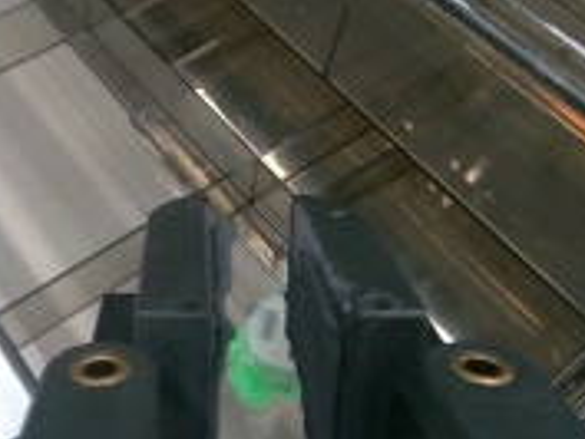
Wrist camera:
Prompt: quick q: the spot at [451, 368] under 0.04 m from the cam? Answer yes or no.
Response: No

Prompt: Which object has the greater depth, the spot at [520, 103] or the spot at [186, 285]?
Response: The spot at [520, 103]

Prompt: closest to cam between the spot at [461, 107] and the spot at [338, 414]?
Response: The spot at [338, 414]

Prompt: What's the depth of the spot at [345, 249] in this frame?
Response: 0.088 m

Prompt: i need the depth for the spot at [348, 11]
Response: 0.134 m

